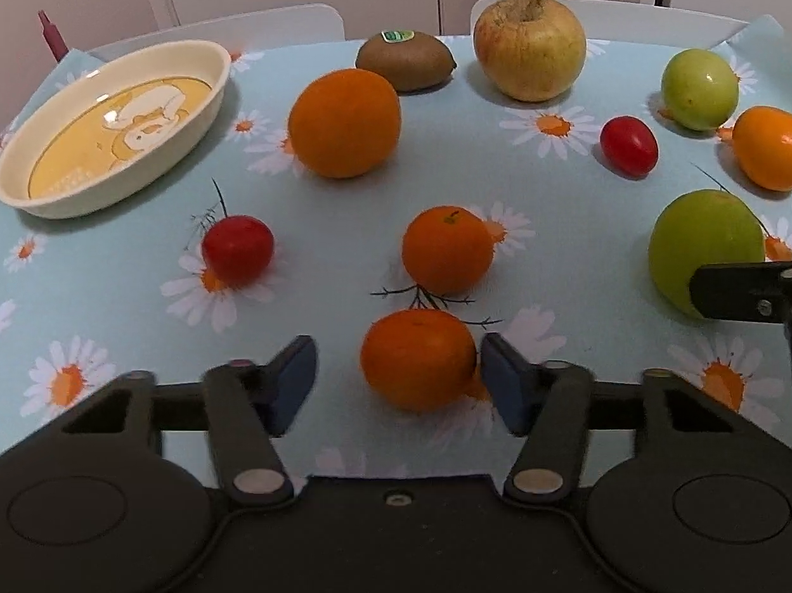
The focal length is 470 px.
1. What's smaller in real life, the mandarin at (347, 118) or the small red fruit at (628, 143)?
The small red fruit
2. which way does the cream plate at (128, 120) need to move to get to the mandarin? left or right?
Right
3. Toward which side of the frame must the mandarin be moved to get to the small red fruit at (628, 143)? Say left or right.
Right
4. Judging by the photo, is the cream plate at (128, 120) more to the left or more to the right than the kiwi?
Left
